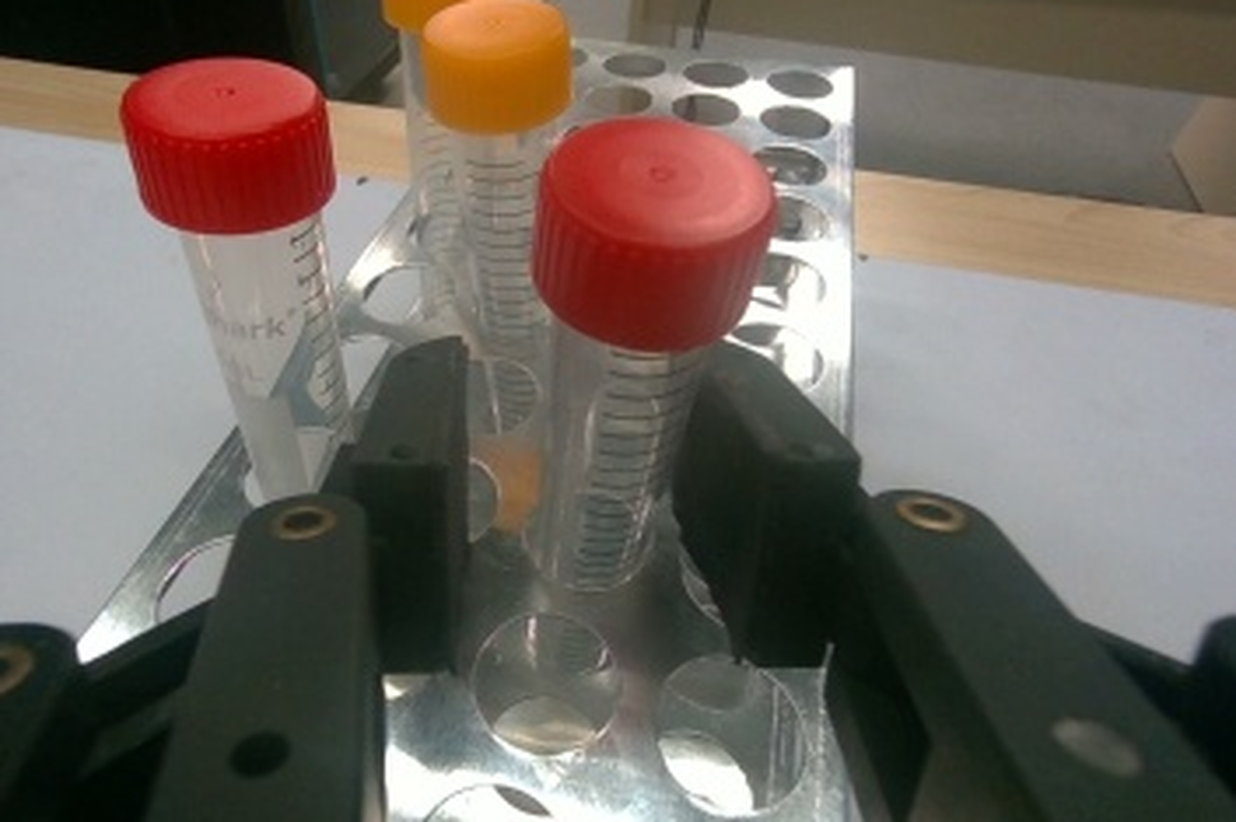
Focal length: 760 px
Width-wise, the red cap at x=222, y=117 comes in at 20 millimeters.
